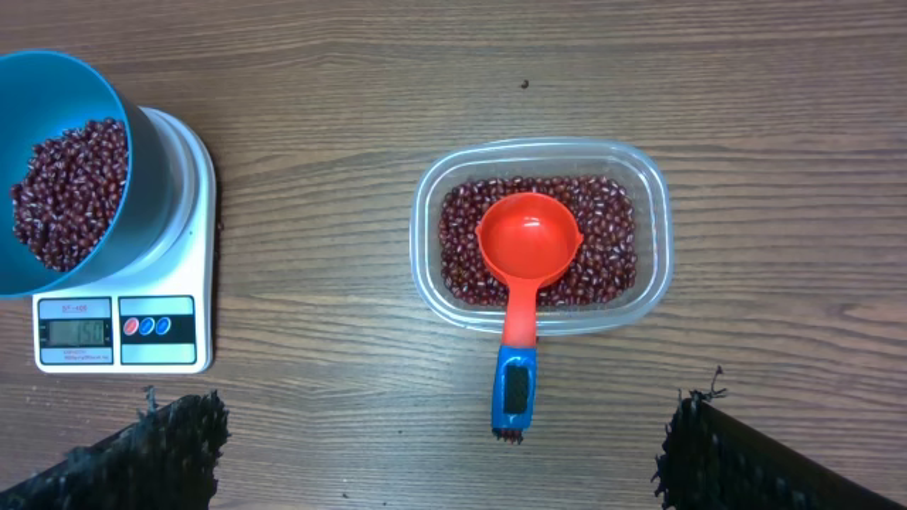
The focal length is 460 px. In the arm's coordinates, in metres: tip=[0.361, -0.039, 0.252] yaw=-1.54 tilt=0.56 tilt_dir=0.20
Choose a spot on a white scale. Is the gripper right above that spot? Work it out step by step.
White scale: pixel (124, 325)
Going straight down, the gripper lands at: (486, 339)
Offset right in the image ≈ -0.293 m
Offset up in the image ≈ 0.007 m
Image right, in the arm's axes = (cos(yaw), sin(yaw)) = (cos(-1.54), sin(-1.54)) = (0.031, -1.000)
Image up, in the arm's axes = (-sin(yaw), cos(yaw)) = (1.000, 0.031)
Move = offset right × image right + offset up × image up = -0.293 × (0.031, -1.000) + 0.007 × (1.000, 0.031) = (-0.002, 0.293) m
New position = tip + move = (0.361, -0.039) + (-0.002, 0.293) = (0.359, 0.254) m
Distance to move = √((-0.002)² + 0.293²) = 0.293 m
Lined up (within 0.02 m)? 0.293 ≥ 0.02, so no
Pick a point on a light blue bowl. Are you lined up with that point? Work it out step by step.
Light blue bowl: pixel (58, 94)
Going straight down, the gripper lands at: (486, 339)
Offset right in the image ≈ -0.321 m
Offset up in the image ≈ 0.181 m
Image right, in the arm's axes = (cos(yaw), sin(yaw)) = (cos(-1.54), sin(-1.54)) = (0.031, -1.000)
Image up, in the arm's axes = (-sin(yaw), cos(yaw)) = (1.000, 0.031)
Move = offset right × image right + offset up × image up = -0.321 × (0.031, -1.000) + 0.181 × (1.000, 0.031) = (0.171, 0.327) m
New position = tip + move = (0.361, -0.039) + (0.171, 0.327) = (0.532, 0.288) m
Distance to move = √(0.171² + 0.327²) = 0.369 m
Lined up (within 0.02 m)? 0.369 ≥ 0.02, so no
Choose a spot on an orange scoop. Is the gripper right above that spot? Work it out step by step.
Orange scoop: pixel (527, 231)
Going straight down, the gripper lands at: (486, 339)
Offset right in the image ≈ 0.029 m
Offset up in the image ≈ 0.076 m
Image right, in the arm's axes = (cos(yaw), sin(yaw)) = (cos(-1.54), sin(-1.54)) = (0.031, -1.000)
Image up, in the arm's axes = (-sin(yaw), cos(yaw)) = (1.000, 0.031)
Move = offset right × image right + offset up × image up = 0.029 × (0.031, -1.000) + 0.076 × (1.000, 0.031) = (0.077, -0.027) m
New position = tip + move = (0.361, -0.039) + (0.077, -0.027) = (0.438, -0.066) m
Distance to move = √(0.077² + (-0.027)²) = 0.082 m
Lined up (within 0.02 m)? 0.082 ≥ 0.02, so no
